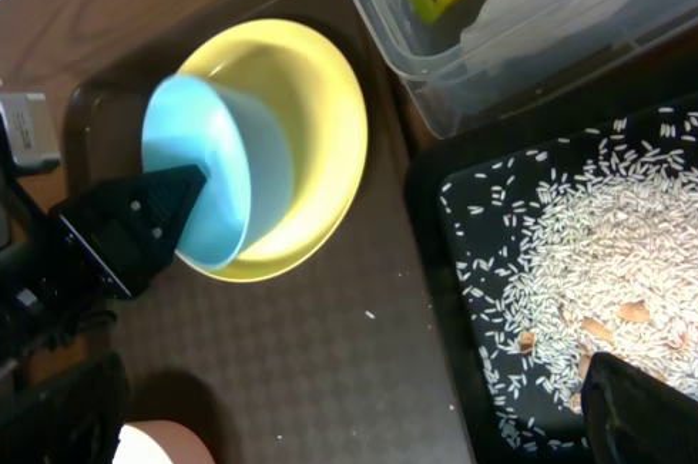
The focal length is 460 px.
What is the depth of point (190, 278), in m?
0.35
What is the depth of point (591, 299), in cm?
24.5
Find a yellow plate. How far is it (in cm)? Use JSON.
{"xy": [269, 59], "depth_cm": 33.4}
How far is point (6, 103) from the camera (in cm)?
24.8
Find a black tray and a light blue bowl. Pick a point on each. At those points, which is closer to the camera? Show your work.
Black tray: pixel (589, 108), depth ≈ 25.3 cm
Light blue bowl: pixel (212, 127), depth ≈ 30.9 cm
Depths: 25.3 < 30.9
Answer: black tray
